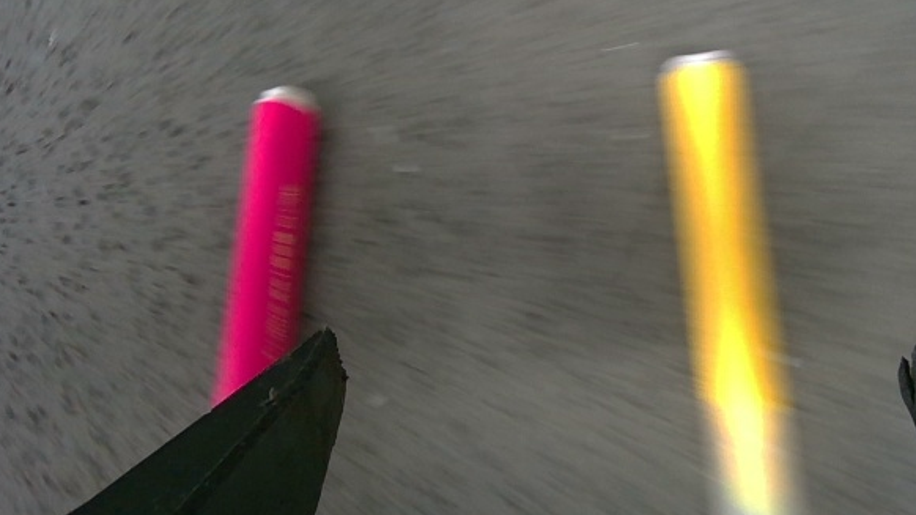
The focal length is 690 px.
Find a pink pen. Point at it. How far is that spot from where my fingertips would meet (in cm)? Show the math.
Where the fingertips would meet: at (613, 351), depth ≈ 10.0 cm
Pink pen: at (262, 317), depth ≈ 17.9 cm
Ahead = object depth - fingertip depth = 17.9 - 10.0 = 7.9 cm
Right of the fingertips ≈ -8.5 cm
Down from the fingertips ≈ 0.9 cm
Total distance = √(ahead² + right² + down²) = √(7.9² + (-8.5)² + 0.9²) = 11.6 cm
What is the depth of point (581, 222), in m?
0.20
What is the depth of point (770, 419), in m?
0.17
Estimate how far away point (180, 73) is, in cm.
21.3
